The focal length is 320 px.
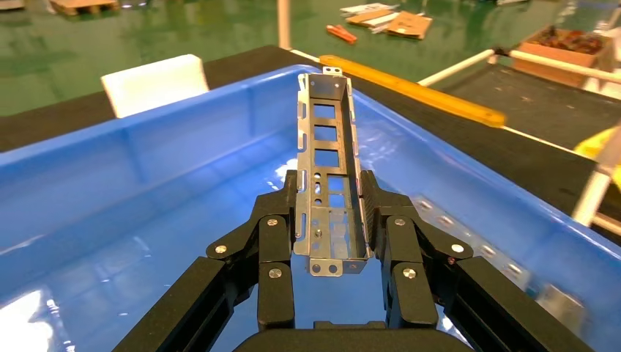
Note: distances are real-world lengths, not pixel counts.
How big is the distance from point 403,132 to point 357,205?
0.571ft

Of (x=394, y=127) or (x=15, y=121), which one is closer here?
(x=394, y=127)

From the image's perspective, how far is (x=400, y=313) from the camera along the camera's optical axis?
3.26 inches

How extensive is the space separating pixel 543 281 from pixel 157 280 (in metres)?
0.30

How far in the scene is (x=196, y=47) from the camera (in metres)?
3.80

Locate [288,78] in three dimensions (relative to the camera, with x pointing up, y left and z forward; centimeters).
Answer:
(11.1, 2.5, 35.0)

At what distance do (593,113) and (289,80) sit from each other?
1165 mm

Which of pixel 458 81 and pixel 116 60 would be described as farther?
pixel 116 60

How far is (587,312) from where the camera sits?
0.765 ft

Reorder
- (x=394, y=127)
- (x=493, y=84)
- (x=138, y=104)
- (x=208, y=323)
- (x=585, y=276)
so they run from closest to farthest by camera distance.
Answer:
1. (x=208, y=323)
2. (x=585, y=276)
3. (x=394, y=127)
4. (x=138, y=104)
5. (x=493, y=84)

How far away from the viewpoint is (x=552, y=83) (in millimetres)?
1219

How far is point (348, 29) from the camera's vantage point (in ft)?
15.18

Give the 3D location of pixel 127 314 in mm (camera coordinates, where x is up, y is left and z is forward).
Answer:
(-94, 128, 219)

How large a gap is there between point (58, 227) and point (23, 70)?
376.6 centimetres

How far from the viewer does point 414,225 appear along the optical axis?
121 mm

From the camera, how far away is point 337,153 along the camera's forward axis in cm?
18.6

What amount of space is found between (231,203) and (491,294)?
0.24 metres

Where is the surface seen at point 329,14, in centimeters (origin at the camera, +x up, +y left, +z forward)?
(266.4, -30.1, 511.2)

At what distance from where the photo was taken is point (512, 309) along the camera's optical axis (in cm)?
8.3

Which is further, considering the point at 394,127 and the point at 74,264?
the point at 394,127

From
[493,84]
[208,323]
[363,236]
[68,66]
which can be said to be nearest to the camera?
[208,323]

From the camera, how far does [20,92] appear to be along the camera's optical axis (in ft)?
8.90

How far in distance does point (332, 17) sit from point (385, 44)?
121.1cm
